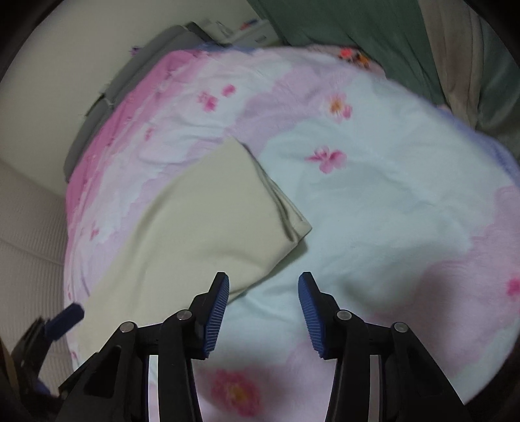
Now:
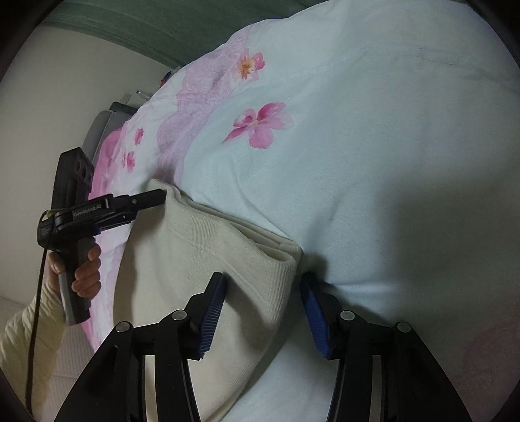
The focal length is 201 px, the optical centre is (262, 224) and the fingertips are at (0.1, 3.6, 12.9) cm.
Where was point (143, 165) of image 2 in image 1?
[222, 115]
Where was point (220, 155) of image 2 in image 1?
[299, 166]
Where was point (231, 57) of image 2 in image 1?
[330, 84]
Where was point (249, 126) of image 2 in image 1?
[323, 159]
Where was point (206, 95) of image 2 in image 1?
[297, 98]
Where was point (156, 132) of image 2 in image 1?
[246, 99]
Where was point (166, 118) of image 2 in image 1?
[259, 93]
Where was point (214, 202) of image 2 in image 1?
[283, 190]
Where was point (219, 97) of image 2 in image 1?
[307, 108]
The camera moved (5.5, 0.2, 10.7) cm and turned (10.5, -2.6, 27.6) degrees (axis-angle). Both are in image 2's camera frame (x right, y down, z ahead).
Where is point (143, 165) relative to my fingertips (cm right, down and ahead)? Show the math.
In image 1: (222, 115)
Lens distortion: too large to triangulate
Depth ≈ 26.6 cm
Right of the camera ≈ -18.7 cm
Down from the camera ≈ -9.2 cm
From the fingertips = (right, down, depth) - fingertips = (-18.7, -9.2, 26.6) - (0.1, 3.6, 12.9) = (-18.8, -12.8, 13.7) cm
Would the fingertips close on that exact spot? no
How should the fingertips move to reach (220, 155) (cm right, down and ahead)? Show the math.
In image 1: (299, 166)
Lens distortion: small
With the camera's turn undone = (299, 166) rotated by (-10.5, 2.6, -27.6) degrees = (285, 191)
Shift in x = 285 - 220 = 65 px
Pixels from centre = 285 - 262 = 23 px
Depth = (focal length · move right - pixels from centre · move ahead) / shift = (201 · 5.5 - 23 · 10.7) / 65 = (1105.5 - 246.1) / 65 = 859.4 / 65 = 13.2 cm
Right of the camera ≈ -3.0 cm
Down from the camera ≈ -4.8 cm
From the fingertips = (right, down, depth) - fingertips = (-3.0, -4.8, 13.2) - (0.1, 3.6, 12.9) = (-3.1, -8.4, 0.3) cm
Would the fingertips close on that exact spot? no
